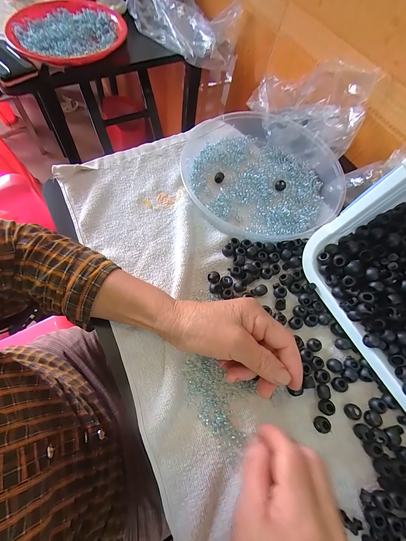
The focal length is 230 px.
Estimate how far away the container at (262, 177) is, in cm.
35.4
